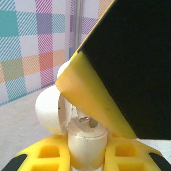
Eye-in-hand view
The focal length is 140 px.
Which of these is closer to the viewer: the spot at 99,12 or the round white charging case at 84,142?
Answer:
round white charging case at 84,142
What's the distance to the spot at 26,5 from the camera position (millimeters)? Roughly is fine.
Answer:
545
What's the range from the camera to the spot at 90,163 (millimeters)? Roughly is fine.
Answer:
64
Depth reading at the spot at 104,150 (millimeters)? Roughly is fine.
Answer:
65
Please give distance of the spot at 6,95 from the round white charging case at 84,142. Report lengths in millimeters. Roughly is fine.
Answer:
629
